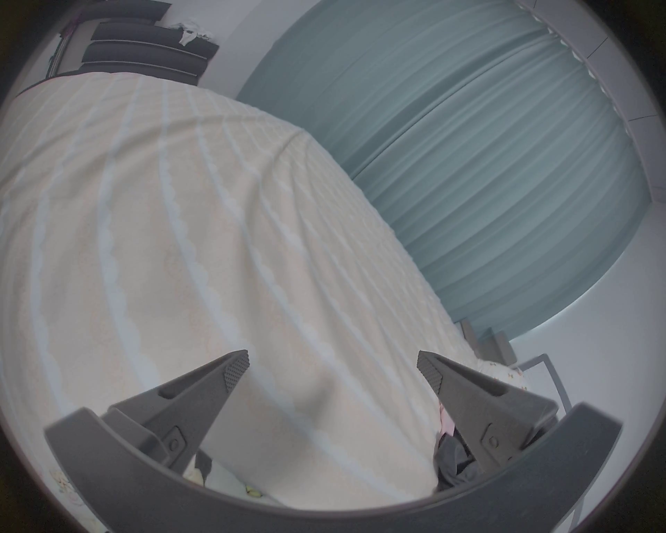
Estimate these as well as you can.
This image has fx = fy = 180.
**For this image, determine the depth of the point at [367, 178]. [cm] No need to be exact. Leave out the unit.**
110

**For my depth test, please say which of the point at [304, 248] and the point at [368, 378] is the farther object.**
point at [304, 248]

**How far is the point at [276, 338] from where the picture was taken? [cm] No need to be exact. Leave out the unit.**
17

